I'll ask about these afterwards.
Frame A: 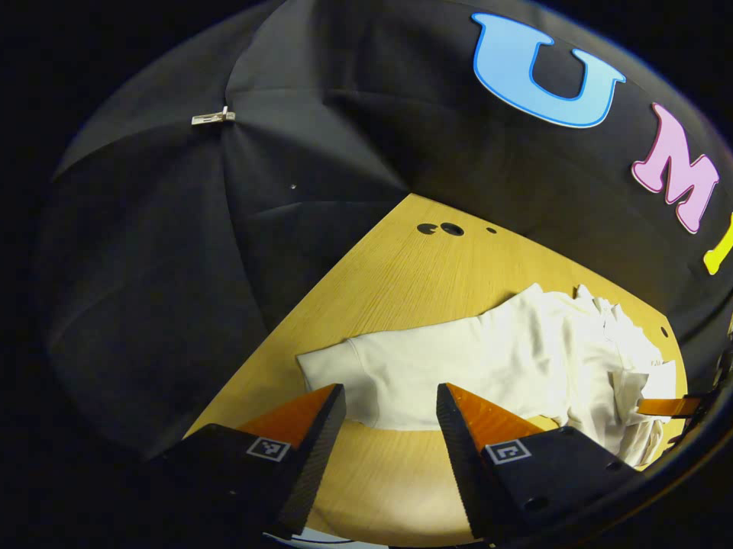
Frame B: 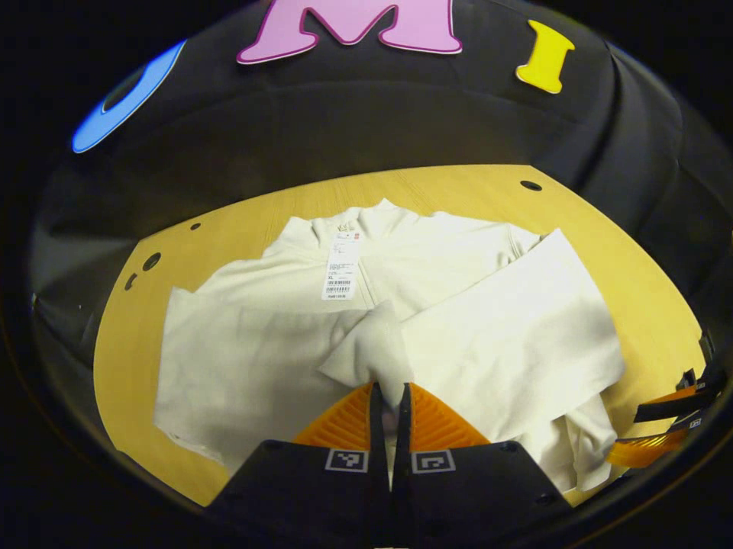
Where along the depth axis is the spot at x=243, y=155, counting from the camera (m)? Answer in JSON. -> {"result_m": 0.374}
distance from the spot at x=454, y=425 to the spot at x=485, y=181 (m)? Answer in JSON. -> {"result_m": 0.544}
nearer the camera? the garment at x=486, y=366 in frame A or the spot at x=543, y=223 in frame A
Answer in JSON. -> {"result": "garment at x=486, y=366 in frame A"}
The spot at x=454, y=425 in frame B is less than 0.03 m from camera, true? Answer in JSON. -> {"result": false}
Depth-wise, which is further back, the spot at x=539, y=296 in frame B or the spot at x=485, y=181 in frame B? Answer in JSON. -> {"result": "spot at x=485, y=181 in frame B"}
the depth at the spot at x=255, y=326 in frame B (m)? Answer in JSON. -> {"result_m": 0.236}
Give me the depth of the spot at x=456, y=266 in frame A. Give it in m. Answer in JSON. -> {"result_m": 0.423}
